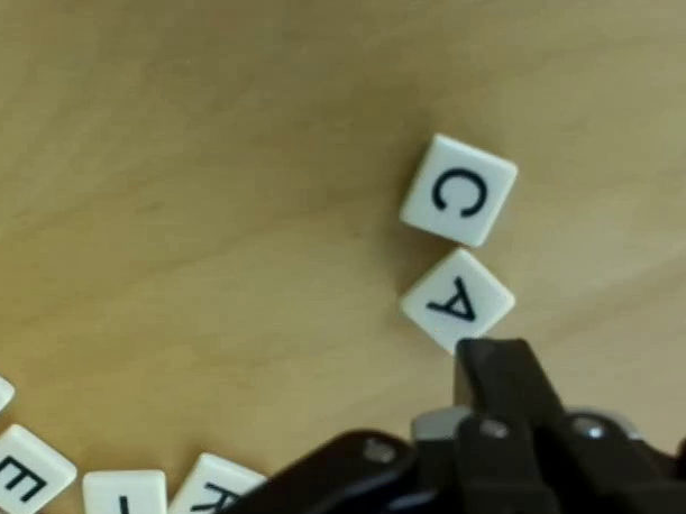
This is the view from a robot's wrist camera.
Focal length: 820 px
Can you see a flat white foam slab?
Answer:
Nope.
